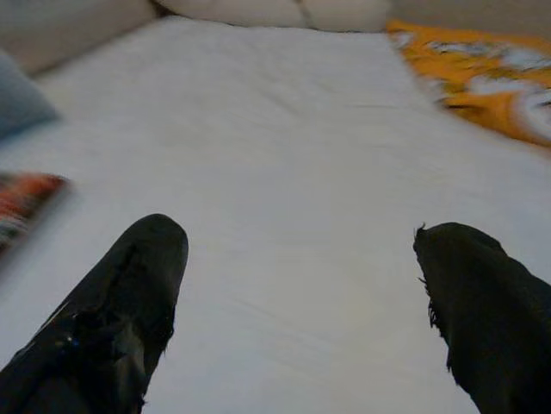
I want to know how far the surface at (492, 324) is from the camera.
Roughly 2.7 in.
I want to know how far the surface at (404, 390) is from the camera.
Roughly 9.5 in.
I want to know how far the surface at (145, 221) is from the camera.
Roughly 3.7 in.
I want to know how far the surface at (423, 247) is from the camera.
Roughly 4.0 in.
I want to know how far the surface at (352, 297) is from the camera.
Roughly 11.7 in.
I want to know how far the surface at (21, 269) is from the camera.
Roughly 11.7 in.
